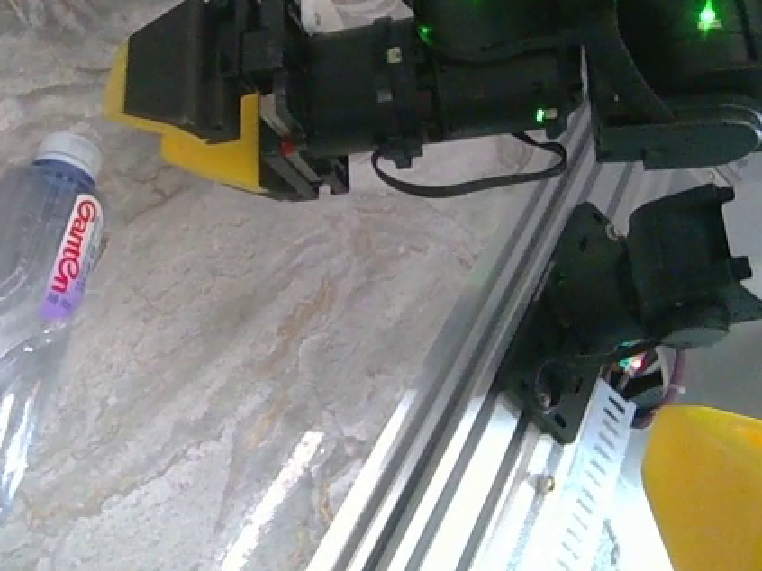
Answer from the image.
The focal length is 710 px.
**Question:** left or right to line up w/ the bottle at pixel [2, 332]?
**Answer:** Left

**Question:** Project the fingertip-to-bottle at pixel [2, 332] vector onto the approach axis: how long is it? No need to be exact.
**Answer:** 19 centimetres

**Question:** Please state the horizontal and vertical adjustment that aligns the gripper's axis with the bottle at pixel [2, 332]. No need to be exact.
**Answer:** 13 centimetres to the left; 13 centimetres down

